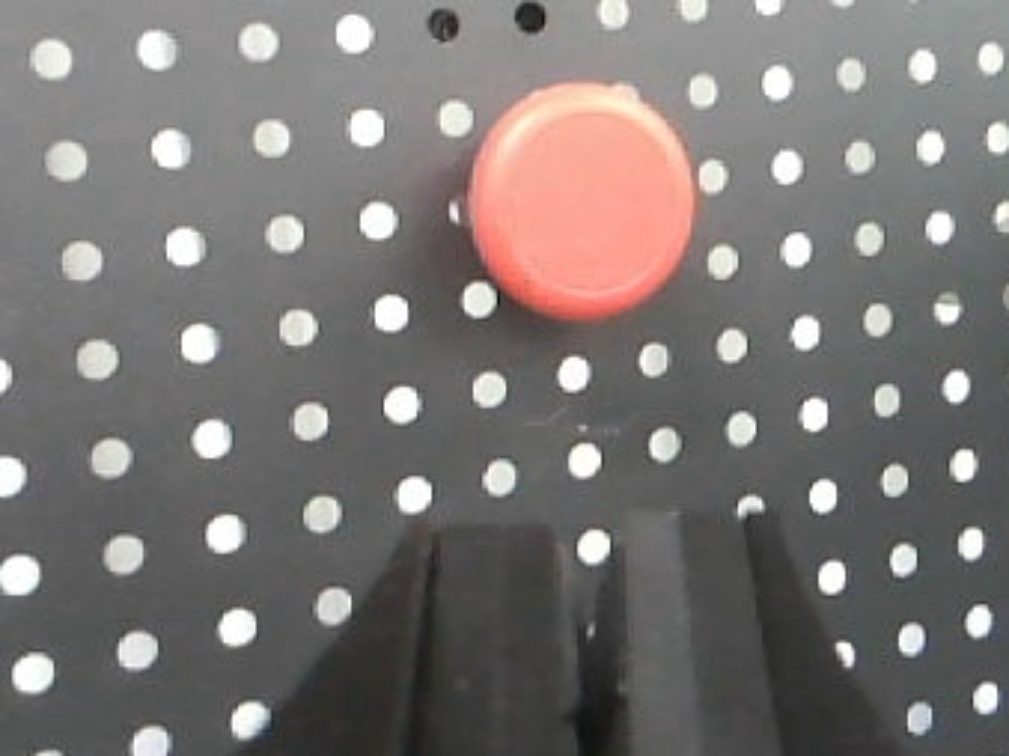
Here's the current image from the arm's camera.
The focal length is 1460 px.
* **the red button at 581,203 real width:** 3.8cm.
